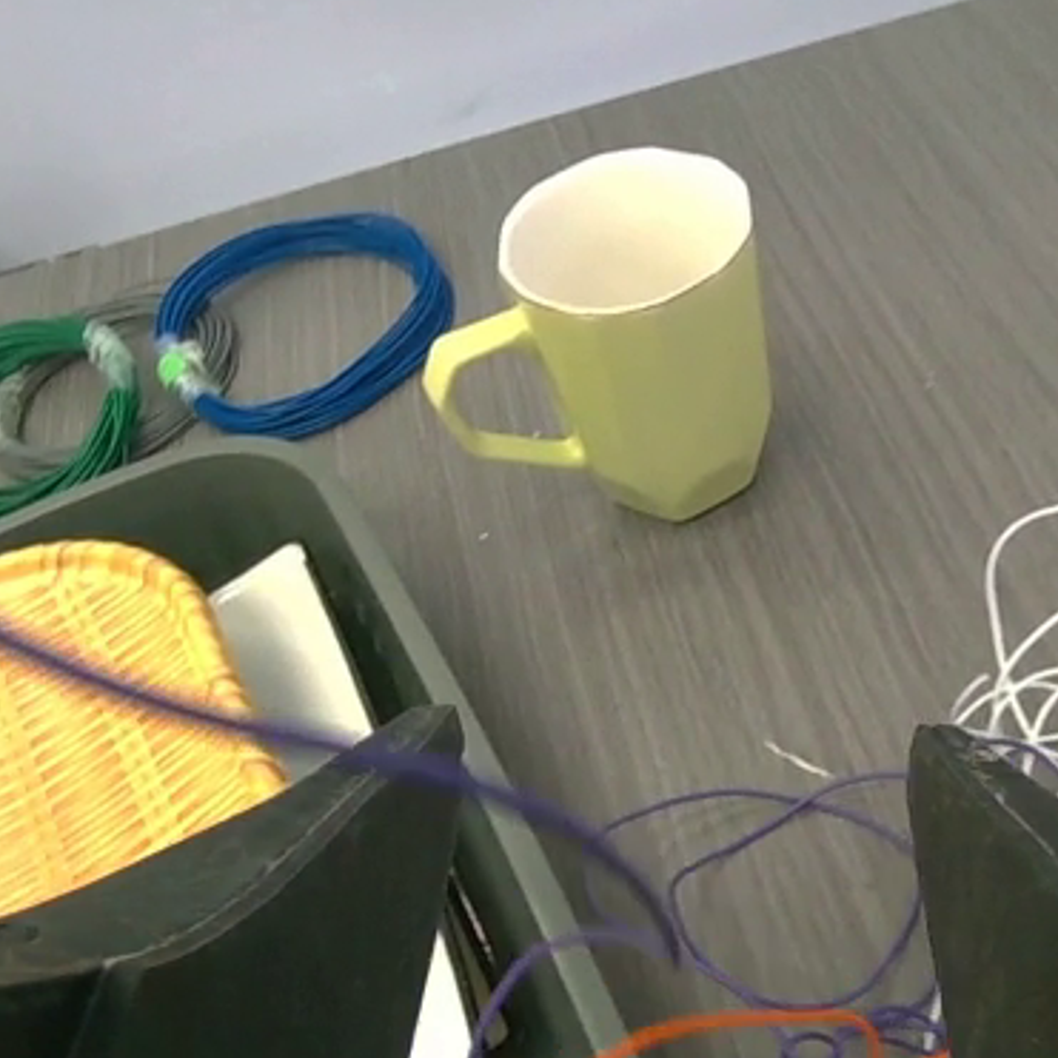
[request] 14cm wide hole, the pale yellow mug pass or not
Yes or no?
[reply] Yes.
